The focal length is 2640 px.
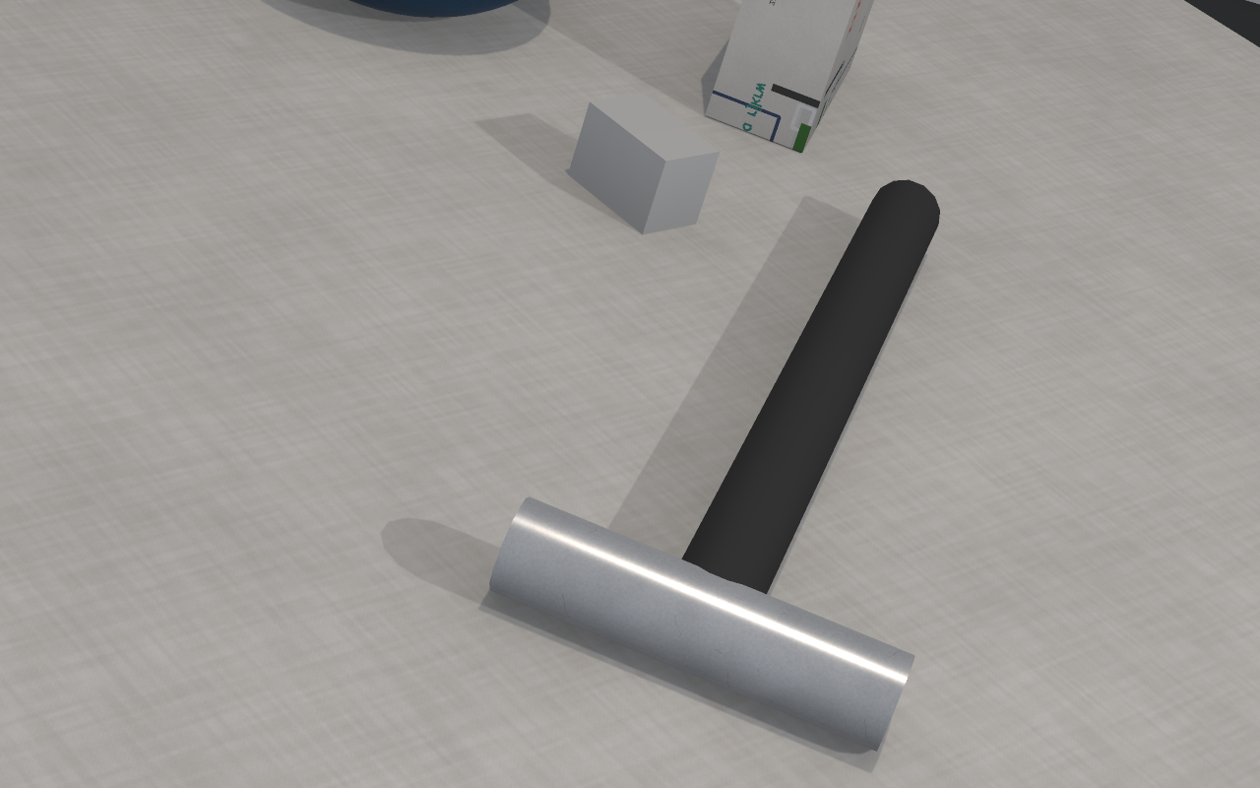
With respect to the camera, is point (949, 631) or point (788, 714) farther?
point (949, 631)

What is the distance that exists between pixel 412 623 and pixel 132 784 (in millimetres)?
102

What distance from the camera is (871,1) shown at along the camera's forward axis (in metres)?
1.031

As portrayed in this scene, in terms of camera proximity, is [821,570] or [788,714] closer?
[788,714]

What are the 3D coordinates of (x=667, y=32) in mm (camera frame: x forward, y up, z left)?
(1040, 142, -15)

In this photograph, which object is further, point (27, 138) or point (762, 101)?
point (762, 101)

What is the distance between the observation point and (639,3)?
105.7 centimetres

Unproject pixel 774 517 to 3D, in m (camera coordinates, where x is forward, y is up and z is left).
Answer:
(0.727, -0.034, -0.040)

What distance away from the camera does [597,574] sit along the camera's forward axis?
685 mm

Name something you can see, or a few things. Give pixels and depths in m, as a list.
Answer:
- block (643, 163): 0.888 m

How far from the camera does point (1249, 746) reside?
741 mm

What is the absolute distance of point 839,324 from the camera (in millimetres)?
826

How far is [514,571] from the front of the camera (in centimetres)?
68.8

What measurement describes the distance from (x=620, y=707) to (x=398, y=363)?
15.5cm

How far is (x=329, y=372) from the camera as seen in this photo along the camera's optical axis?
77.0cm

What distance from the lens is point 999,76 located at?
3.598 ft

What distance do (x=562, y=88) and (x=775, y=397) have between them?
0.748ft

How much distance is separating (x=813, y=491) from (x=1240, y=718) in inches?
5.40
